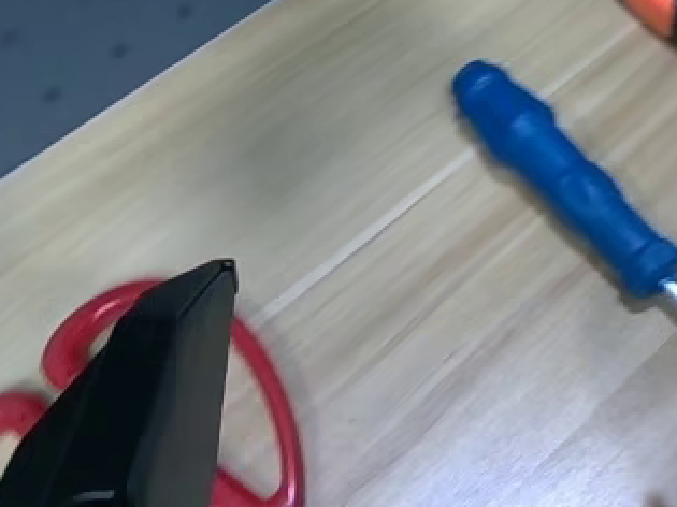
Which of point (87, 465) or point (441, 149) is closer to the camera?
point (87, 465)

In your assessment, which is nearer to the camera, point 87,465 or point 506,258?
point 87,465

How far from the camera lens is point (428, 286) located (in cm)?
24.3

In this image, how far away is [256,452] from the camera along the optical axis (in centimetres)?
22.4

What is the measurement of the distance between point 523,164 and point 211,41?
0.404ft

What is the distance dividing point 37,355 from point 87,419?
162mm

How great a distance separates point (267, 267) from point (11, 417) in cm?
7.8

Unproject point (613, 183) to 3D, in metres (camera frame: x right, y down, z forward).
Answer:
(0.079, -0.020, 0.236)

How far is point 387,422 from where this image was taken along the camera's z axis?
0.735 feet

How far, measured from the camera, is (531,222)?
249mm

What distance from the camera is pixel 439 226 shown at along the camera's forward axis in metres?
0.253

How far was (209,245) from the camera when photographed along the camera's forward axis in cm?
26.0

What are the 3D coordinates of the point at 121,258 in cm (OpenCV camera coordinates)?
(-6.3, 0.2, 25.9)

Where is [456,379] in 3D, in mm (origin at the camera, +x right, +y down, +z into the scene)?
(32, 34, 227)

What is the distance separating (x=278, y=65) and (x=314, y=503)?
15.2 cm

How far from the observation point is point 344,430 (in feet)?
0.737

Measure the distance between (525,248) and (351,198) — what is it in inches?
2.20

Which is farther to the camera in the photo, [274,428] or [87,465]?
[274,428]

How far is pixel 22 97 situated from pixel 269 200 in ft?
0.259

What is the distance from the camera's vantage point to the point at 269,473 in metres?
0.220

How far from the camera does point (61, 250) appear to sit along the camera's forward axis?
0.262 metres
